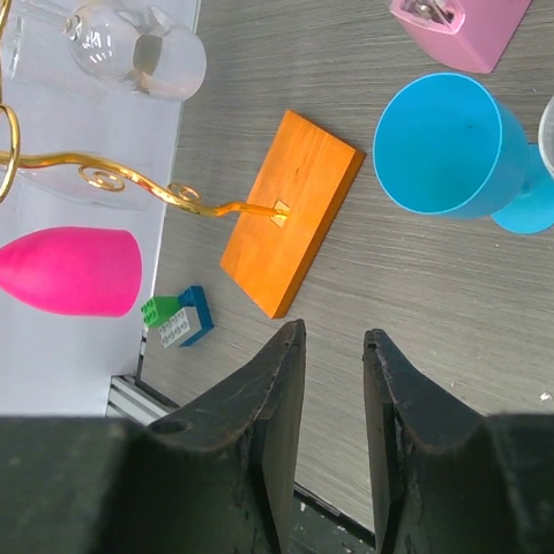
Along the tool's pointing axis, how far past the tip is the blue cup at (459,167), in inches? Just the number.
8.5

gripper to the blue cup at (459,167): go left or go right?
right

